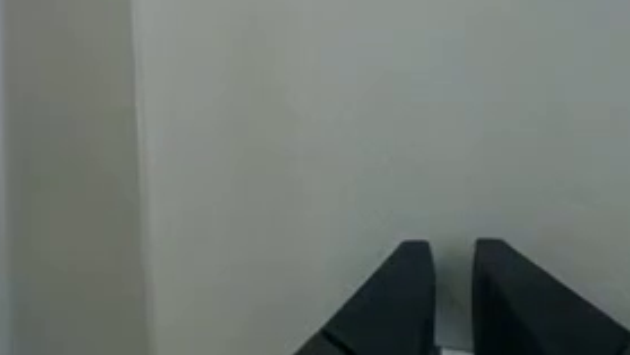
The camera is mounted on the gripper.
* **the spot at (416, 193) depth (from camera):** 0.110 m.
* **lens-to-spot at (222, 191) distance:** 0.119 m.
* **the spot at (172, 317) / the spot at (337, 286) distance:** 0.028 m.
* **Euclidean the spot at (116, 186)–the spot at (186, 193):** 0.012 m.
* **the spot at (324, 98) distance from viewpoint:** 0.115 m.
* **Euclidean distance the spot at (222, 191) to the spot at (324, 98):** 0.022 m.
